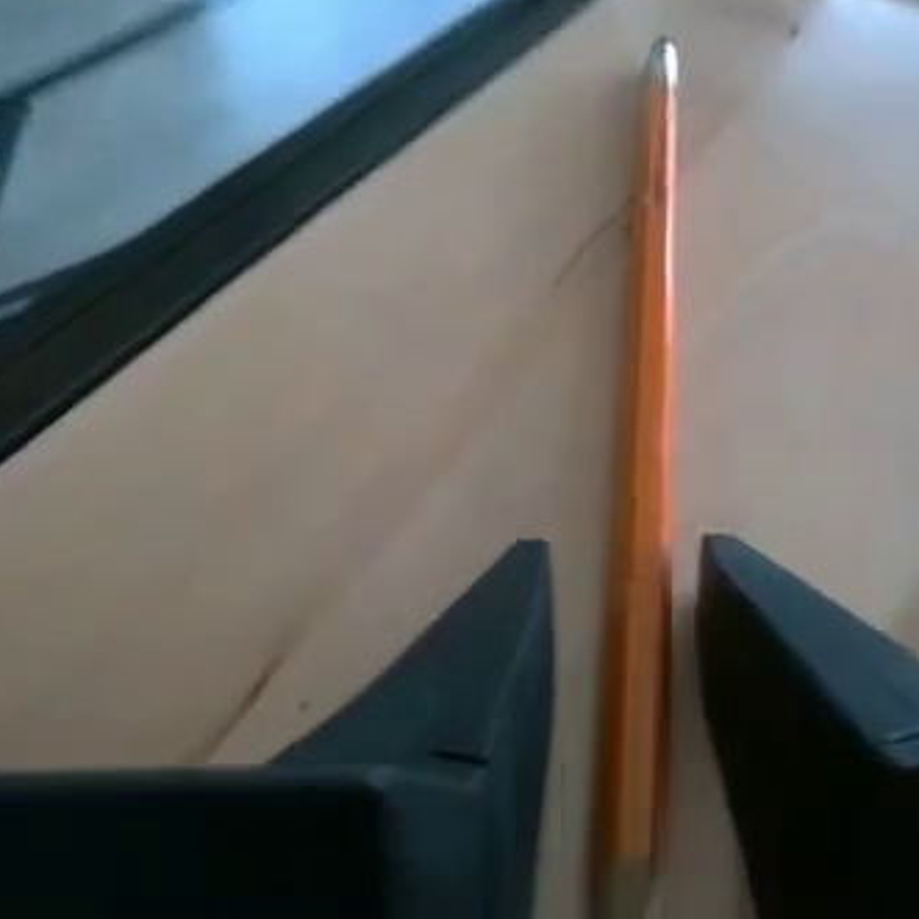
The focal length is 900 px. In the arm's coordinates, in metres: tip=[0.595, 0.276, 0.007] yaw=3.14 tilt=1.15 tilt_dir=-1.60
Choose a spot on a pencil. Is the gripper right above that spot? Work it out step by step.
Pencil: at (639, 392)
Spot straight below the gripper: (620, 574)
Error right in the image ~ 0.000 m
Error up in the image ~ 0.010 m
Image right, in the arm's axes = (cos(yaw), sin(yaw)) = (cos(3.14), sin(3.14)) = (-1.000, 0.002)
Image up, in the arm's axes = (-sin(yaw), cos(yaw)) = (-0.002, -1.000)
Move = error right * image right + error up * image up = 0.000 * (-1.000, 0.002) + 0.010 * (-0.002, -1.000) = (0.000, -0.010) m
Target = tip + move = (0.595, 0.276) + (0.000, -0.010) = (0.595, 0.266) m
Length of the move = sqrt(0.000**2 + (-0.010)**2) = 0.010 m
Lined up (within 0.02 m)? 0.010 < 0.02, so yes
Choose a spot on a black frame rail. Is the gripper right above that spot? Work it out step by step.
Black frame rail: at (129, 312)
Spot straight below the gripper: (620, 574)
Error right in the image ~ -0.060 m
Error up in the image ~ 0.020 m
Image right, in the arm's axes = (cos(yaw), sin(yaw)) = (cos(3.14), sin(3.14)) = (-1.000, 0.002)
Image up, in the arm's axes = (-sin(yaw), cos(yaw)) = (-0.002, -1.000)
Move = error right * image right + error up * image up = -0.060 * (-1.000, 0.002) + 0.020 * (-0.002, -1.000) = (0.060, -0.020) m
Target = tip + move = (0.595, 0.276) + (0.060, -0.020) = (0.655, 0.256) m
Length of the move = sqrt(0.060**2 + (-0.020)**2) = 0.063 m
Lined up (within 0.02 m)? 0.063 >= 0.02, so no
